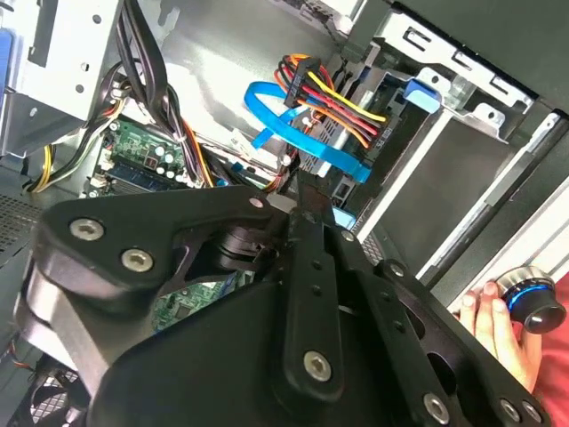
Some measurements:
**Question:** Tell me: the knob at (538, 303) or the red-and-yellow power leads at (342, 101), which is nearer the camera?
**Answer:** The red-and-yellow power leads

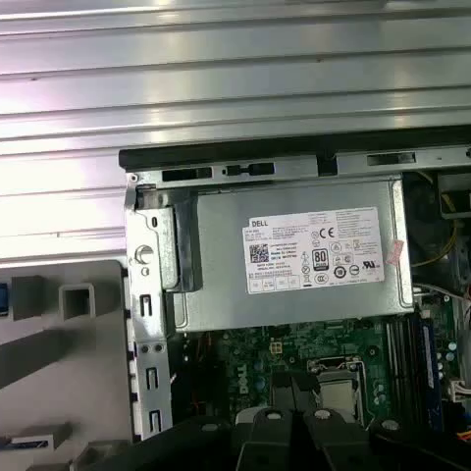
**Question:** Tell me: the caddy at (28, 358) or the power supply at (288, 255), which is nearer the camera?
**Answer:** The power supply

